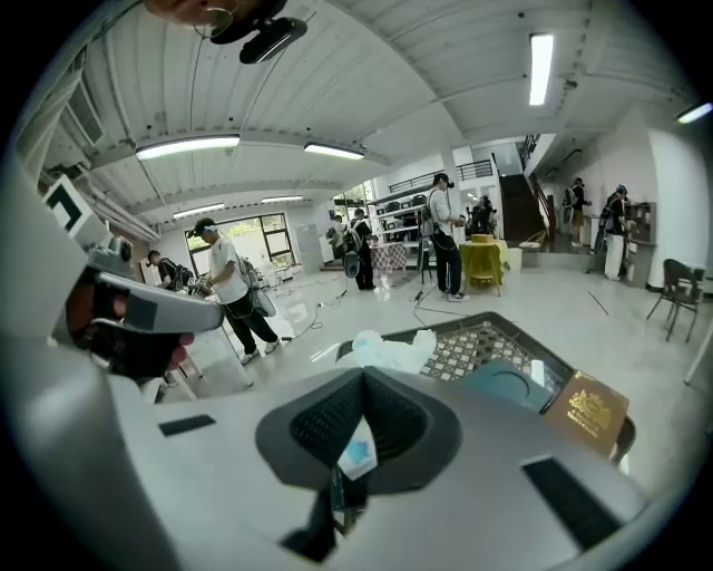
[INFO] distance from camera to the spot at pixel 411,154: 10.9 ft
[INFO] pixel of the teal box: 505,385
